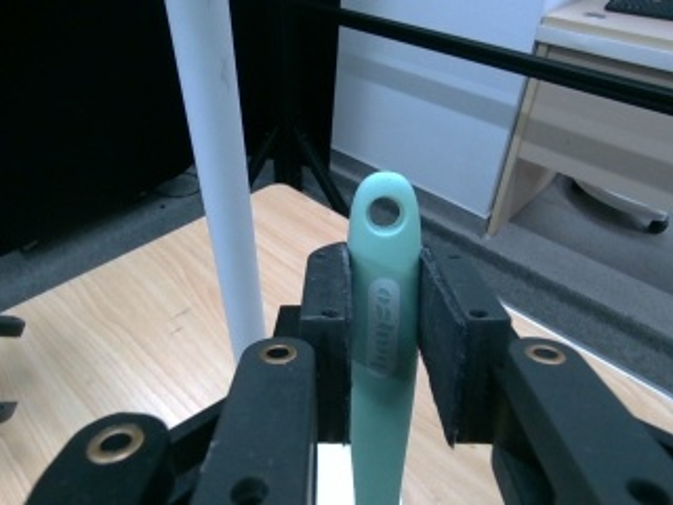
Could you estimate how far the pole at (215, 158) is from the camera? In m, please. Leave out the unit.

0.160

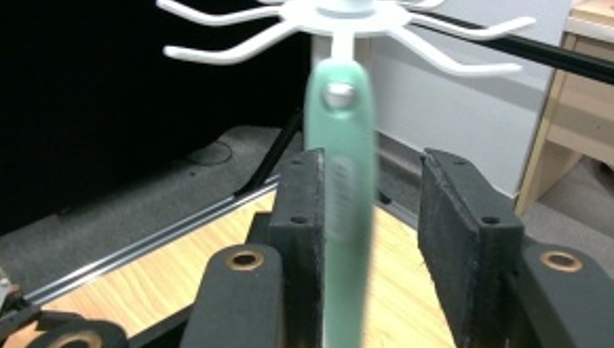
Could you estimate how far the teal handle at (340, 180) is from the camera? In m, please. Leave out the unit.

0.157

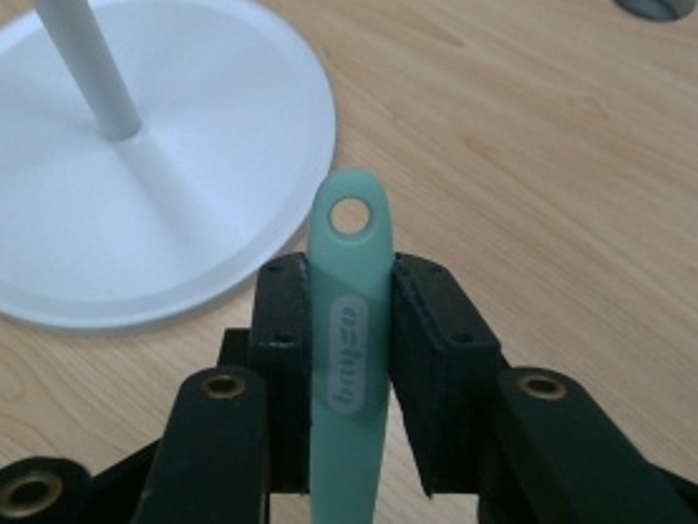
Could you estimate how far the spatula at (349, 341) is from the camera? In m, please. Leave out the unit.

0.105

